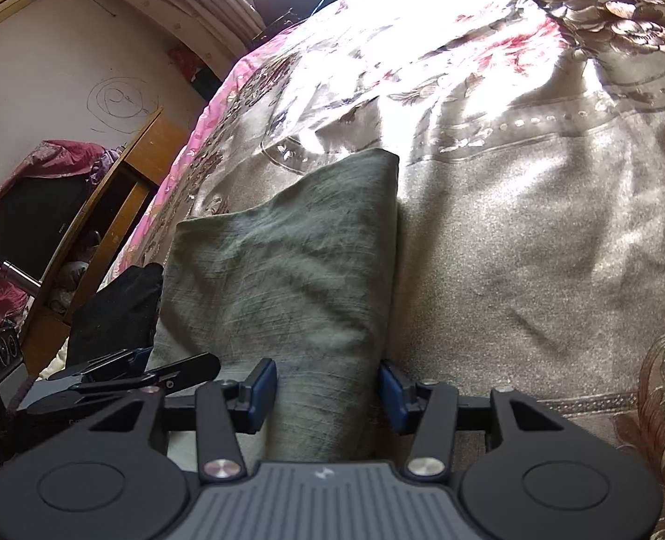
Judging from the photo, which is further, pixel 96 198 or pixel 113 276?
pixel 96 198

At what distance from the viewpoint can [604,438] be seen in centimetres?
8.1

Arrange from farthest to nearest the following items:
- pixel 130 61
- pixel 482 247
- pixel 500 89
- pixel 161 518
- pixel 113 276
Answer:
pixel 130 61 > pixel 113 276 > pixel 500 89 > pixel 482 247 > pixel 161 518

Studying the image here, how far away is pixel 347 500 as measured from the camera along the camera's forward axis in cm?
4.8

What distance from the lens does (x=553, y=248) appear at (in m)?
0.130

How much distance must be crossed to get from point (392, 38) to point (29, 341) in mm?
1234

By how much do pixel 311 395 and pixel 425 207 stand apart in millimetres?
117

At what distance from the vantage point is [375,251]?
163mm

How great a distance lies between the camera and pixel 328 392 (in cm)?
13.6

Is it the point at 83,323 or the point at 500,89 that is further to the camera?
the point at 83,323

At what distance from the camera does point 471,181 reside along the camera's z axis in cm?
17.7

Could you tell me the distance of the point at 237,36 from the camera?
1.732m

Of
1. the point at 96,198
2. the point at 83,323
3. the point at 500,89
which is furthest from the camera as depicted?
the point at 96,198

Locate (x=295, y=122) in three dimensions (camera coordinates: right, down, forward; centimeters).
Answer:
(-4.2, -17.2, 37.9)

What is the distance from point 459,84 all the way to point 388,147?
0.078 meters

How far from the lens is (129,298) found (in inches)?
14.23

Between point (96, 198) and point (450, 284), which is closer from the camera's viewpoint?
point (450, 284)

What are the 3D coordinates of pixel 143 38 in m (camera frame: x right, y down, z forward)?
(-1.282, -1.625, 1.742)

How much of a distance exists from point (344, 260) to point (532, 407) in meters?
0.109

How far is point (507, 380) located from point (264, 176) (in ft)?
0.955

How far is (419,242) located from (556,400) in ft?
0.348

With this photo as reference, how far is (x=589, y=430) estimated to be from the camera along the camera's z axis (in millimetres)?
86

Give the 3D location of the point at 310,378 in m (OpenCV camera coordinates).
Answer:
(-0.009, 0.046, 0.144)
